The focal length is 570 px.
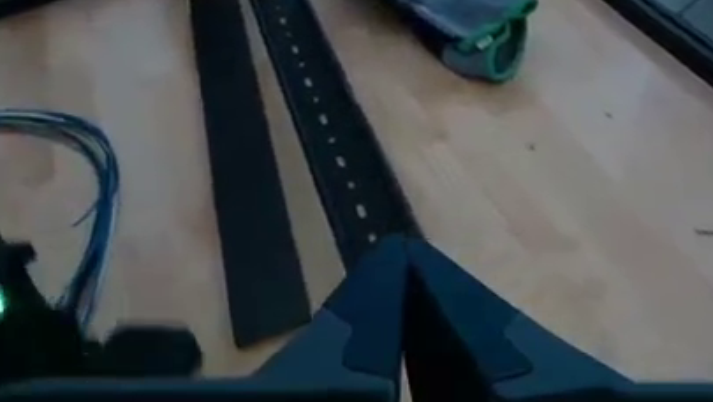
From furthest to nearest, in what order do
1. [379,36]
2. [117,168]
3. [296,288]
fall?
[379,36]
[117,168]
[296,288]

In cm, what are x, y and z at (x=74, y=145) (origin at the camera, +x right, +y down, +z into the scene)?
(-24.6, -4.8, 48.5)

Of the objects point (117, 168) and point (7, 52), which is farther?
point (7, 52)

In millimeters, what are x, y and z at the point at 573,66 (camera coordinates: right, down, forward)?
(191, -119, 494)

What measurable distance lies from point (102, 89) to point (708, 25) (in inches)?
66.58

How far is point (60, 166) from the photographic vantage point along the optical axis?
471mm

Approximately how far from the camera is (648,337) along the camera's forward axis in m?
0.350

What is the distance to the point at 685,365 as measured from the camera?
337mm

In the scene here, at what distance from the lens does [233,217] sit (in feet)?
1.389

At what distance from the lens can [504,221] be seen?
414 millimetres

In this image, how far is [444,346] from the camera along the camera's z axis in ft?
0.236

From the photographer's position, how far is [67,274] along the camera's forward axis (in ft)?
1.341

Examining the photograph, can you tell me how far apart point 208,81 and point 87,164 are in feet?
0.419

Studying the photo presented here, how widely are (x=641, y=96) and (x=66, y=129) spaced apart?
0.498 meters

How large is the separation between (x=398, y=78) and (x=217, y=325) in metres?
0.263

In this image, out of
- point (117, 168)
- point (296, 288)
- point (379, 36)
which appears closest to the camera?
point (296, 288)

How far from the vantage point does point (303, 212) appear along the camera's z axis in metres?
0.426

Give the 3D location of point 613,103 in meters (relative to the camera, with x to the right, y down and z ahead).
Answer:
(0.214, -0.082, 0.469)

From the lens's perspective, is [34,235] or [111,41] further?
[111,41]

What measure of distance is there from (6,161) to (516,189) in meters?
0.428

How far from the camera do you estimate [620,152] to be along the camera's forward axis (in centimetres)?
44.1

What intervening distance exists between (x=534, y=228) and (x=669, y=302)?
9.5 cm
